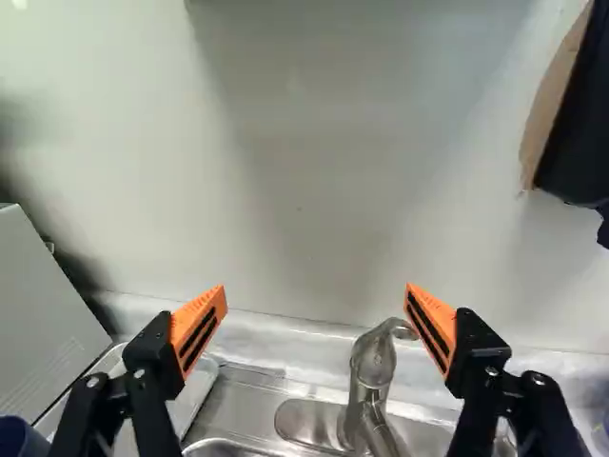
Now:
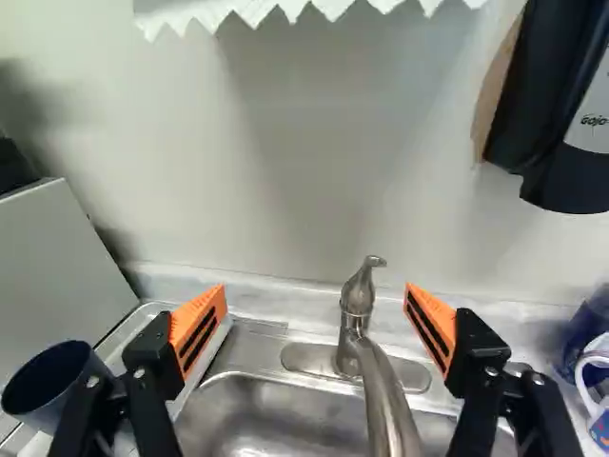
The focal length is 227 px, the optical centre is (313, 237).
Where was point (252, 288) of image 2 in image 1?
[243, 328]
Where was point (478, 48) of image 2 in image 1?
[534, 44]
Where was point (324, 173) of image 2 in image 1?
[329, 199]
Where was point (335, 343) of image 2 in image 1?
[342, 401]
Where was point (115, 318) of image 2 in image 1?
[83, 363]
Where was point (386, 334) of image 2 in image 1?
[404, 388]
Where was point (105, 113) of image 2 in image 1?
[70, 127]
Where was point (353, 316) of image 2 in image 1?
[367, 387]
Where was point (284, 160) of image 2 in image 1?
[281, 183]
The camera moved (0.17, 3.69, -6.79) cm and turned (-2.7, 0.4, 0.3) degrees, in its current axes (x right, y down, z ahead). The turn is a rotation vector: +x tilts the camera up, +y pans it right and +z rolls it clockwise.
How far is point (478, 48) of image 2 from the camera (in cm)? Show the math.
Match in image 1: (534, 44)
Lens distortion: too large to triangulate
Depth by eye ≈ 23.7 cm
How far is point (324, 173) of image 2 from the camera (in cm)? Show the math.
Match in image 1: (329, 199)
Lens distortion: small
Without the rotation = (329, 199) rotated by (2.7, -0.4, -0.3) degrees = (327, 188)
Disparity in y = 188 − 173 = 15 px
Pixels from centre = 188 − 237 = -49 px
Depth = (focal length × move down − pixels from centre × move ahead) ÷ disparity = (227 × 3.69 − (-49) × (-6.79)) ÷ 15 = (837.63 − 332.71) ÷ 15 = 504.92 ÷ 15 = 33.7 cm
